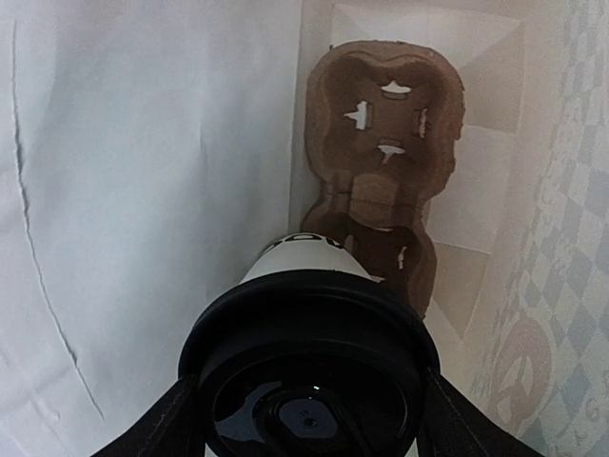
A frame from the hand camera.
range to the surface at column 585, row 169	164mm
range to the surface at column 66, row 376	222mm
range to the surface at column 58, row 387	221mm
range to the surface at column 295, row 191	265mm
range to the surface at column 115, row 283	221mm
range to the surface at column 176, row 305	252mm
